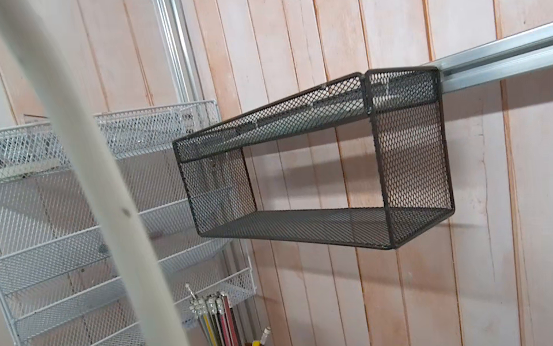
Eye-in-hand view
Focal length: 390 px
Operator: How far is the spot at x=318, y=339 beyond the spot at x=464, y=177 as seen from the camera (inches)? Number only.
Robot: 8.4
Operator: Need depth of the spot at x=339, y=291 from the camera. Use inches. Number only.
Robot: 22.4
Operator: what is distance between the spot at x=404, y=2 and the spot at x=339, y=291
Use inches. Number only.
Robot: 14.4
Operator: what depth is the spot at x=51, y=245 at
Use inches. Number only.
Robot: 20.7
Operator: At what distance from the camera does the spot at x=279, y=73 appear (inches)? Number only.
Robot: 23.1
